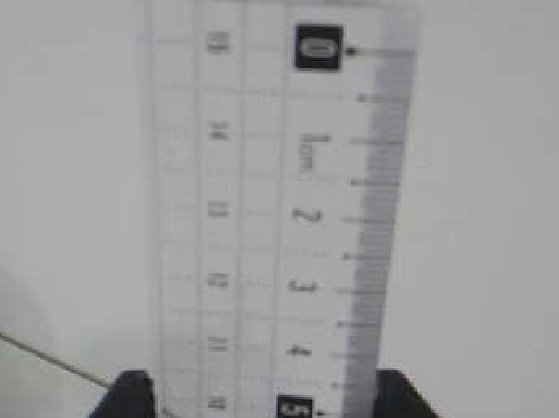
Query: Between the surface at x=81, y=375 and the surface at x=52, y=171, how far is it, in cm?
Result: Looks like 15.3 centimeters.
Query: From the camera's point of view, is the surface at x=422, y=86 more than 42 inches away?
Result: Nope.
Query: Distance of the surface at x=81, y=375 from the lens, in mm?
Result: Somewhere near 381 millimeters.
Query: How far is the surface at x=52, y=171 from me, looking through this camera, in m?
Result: Depth: 0.485 meters.
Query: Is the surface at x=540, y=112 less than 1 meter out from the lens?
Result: Yep.
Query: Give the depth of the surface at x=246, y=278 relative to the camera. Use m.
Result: 0.098 meters or so.
